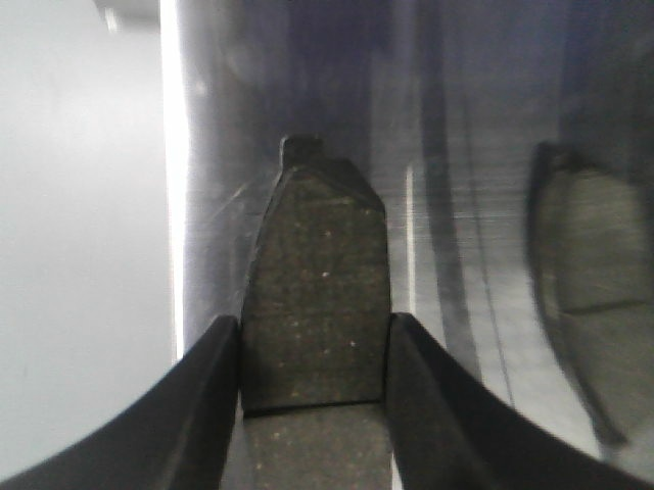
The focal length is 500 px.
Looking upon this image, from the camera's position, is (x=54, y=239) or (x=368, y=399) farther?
(x=54, y=239)

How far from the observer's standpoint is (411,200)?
20.5cm

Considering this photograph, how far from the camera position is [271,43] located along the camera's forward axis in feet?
0.690

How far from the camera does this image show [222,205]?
20.2 cm

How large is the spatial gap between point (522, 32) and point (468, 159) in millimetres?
59

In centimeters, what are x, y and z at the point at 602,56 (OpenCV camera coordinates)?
(12.0, -7.0, 21.3)

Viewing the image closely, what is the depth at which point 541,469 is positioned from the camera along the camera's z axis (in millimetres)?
62

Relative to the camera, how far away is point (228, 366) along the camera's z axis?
0.103m

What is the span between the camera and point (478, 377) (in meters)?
0.206

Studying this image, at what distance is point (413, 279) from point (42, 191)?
90.7 centimetres

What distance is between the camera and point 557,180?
201 millimetres

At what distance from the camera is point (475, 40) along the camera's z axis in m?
0.211

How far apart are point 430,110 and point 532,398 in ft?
0.397

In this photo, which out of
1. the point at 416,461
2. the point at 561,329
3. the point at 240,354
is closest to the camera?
the point at 416,461

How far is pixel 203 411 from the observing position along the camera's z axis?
0.081 m

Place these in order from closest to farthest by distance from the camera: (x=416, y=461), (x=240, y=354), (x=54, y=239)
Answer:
(x=416, y=461) < (x=240, y=354) < (x=54, y=239)

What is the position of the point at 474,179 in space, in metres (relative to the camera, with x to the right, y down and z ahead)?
(0.065, -0.019, 0.207)

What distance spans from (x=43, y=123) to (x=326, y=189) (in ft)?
3.173

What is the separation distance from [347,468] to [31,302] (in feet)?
3.144

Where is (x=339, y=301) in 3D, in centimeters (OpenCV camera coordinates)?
(0.6, 1.7, 11.5)

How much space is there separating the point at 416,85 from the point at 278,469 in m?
0.154

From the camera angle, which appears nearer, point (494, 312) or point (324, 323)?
point (324, 323)

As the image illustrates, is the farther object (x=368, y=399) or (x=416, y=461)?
(x=368, y=399)
